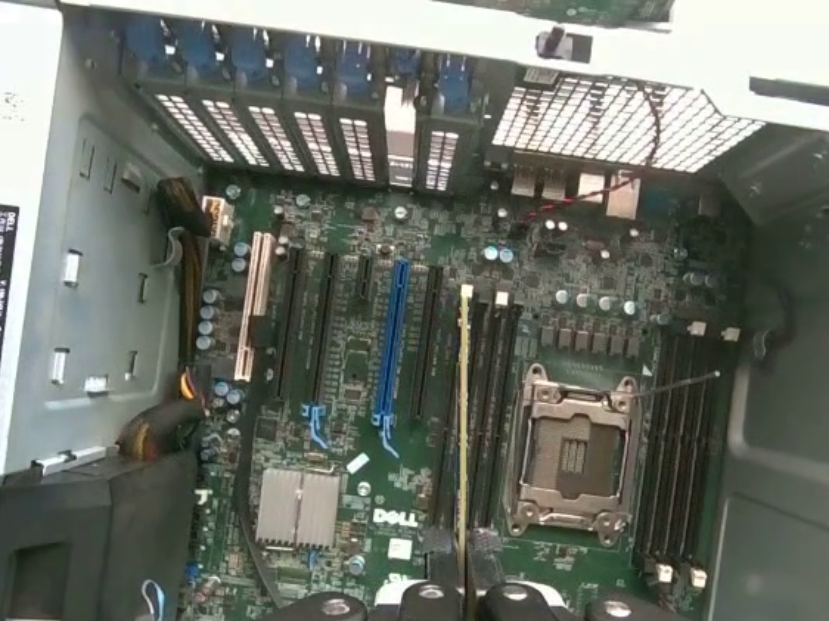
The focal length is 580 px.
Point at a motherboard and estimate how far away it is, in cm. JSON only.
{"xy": [595, 347], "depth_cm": 34.3}
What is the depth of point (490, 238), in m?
0.349
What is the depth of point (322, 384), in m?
0.340
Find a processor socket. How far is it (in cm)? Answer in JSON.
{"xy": [573, 450], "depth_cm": 34.7}
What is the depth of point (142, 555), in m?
0.259
